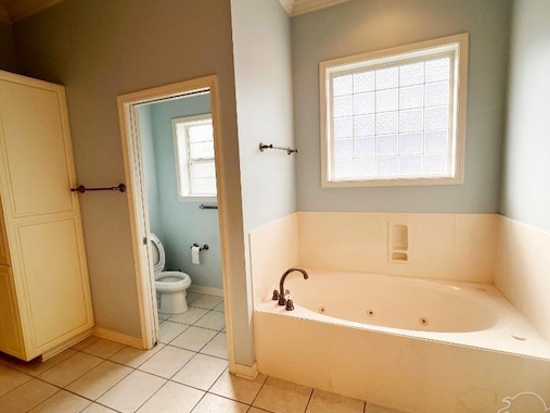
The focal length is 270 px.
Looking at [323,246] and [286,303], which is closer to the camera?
[286,303]

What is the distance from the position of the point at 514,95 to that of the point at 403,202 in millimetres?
946

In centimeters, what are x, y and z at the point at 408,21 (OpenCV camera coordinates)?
(98, -136, 198)

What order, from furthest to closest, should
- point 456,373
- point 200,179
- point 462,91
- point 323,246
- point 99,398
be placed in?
1. point 200,179
2. point 323,246
3. point 462,91
4. point 99,398
5. point 456,373

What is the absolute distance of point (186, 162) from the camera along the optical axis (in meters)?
3.04

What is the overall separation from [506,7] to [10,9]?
3.62 meters

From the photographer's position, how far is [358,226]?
2.31 metres

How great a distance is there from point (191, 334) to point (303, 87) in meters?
2.33

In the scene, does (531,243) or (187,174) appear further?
(187,174)

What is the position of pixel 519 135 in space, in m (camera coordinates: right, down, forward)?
(1.50, -0.44, 1.67)

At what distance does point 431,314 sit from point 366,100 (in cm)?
176

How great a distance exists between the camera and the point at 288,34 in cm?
225

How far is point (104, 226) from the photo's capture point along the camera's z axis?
2.06 metres

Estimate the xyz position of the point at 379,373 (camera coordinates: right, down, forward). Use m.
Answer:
(0.57, 0.92, 1.49)

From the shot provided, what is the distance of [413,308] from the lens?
209 cm

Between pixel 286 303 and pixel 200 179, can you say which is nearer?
pixel 286 303

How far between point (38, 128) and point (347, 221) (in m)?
2.45

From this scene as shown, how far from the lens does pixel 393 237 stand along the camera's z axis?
2220mm

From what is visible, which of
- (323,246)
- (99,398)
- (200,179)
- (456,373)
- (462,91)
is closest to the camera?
(456,373)

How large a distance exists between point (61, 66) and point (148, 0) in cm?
93

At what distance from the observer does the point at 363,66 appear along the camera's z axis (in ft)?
7.21

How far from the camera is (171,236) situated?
3.15 m

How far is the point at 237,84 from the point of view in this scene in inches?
60.1
